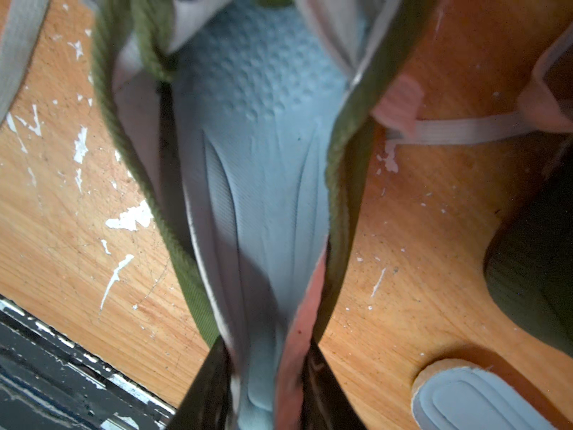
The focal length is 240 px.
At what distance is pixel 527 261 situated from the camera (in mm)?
131

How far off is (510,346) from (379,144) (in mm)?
163

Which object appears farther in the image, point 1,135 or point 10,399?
point 10,399

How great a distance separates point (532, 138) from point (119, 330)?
0.28 metres

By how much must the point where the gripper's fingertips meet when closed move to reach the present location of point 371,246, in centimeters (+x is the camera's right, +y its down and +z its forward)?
(6.0, -3.1, 6.1)

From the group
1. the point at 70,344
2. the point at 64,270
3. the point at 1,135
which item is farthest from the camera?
the point at 70,344

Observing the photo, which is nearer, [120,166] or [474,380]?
[120,166]

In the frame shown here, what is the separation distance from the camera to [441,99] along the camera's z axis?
13.5 centimetres

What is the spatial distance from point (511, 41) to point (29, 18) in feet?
0.81

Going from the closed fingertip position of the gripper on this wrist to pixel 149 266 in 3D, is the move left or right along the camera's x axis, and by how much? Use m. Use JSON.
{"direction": "left", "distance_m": 0.084}

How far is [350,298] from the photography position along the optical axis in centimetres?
16.7

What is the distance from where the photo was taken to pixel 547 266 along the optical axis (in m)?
0.12

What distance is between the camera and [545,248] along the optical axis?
124mm

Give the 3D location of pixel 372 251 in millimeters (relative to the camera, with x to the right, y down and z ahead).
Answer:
(53, 21, 158)

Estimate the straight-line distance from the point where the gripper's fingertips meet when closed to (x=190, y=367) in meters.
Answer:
0.12

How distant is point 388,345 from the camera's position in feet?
0.58

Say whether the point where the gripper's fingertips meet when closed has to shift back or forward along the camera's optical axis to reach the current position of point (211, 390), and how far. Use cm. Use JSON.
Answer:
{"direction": "back", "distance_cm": 2.9}

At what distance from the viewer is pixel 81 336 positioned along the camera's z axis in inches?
6.65

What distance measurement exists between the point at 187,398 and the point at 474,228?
0.17m

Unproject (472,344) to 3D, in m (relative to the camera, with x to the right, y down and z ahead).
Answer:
(0.127, 0.083, 0.180)

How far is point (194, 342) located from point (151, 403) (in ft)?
0.24

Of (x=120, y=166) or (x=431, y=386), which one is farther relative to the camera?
(x=431, y=386)

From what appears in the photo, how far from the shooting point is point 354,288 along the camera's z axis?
0.540 ft

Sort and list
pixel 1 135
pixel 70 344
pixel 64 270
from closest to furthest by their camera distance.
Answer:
1. pixel 1 135
2. pixel 64 270
3. pixel 70 344

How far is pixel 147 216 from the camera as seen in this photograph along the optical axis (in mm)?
146

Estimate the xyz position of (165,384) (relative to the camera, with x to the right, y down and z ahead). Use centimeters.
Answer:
(-9.6, 12.4, 18.4)

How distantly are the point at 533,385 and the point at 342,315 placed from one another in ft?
0.48
